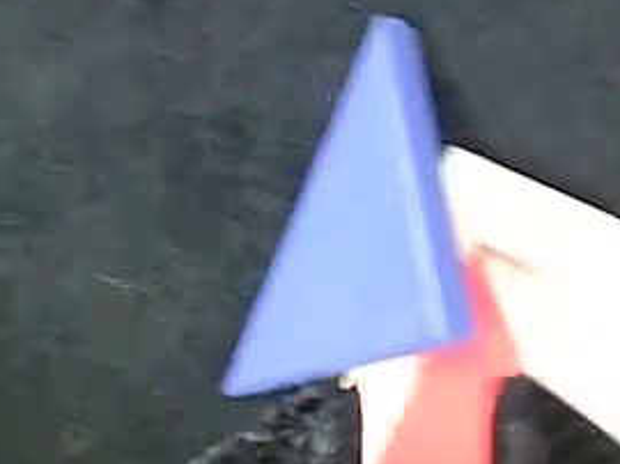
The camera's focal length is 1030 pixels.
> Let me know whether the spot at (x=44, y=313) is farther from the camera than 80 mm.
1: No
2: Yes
2
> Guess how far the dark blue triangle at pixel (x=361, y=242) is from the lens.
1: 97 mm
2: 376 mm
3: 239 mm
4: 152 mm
4
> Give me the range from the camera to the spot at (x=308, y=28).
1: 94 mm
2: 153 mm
2
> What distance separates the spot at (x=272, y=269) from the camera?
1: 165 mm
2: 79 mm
1
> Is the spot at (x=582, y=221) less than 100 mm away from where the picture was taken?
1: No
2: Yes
1
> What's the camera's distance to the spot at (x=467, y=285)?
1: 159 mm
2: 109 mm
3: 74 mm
1
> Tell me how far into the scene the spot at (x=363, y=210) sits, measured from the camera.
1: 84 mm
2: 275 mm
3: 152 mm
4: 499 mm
3
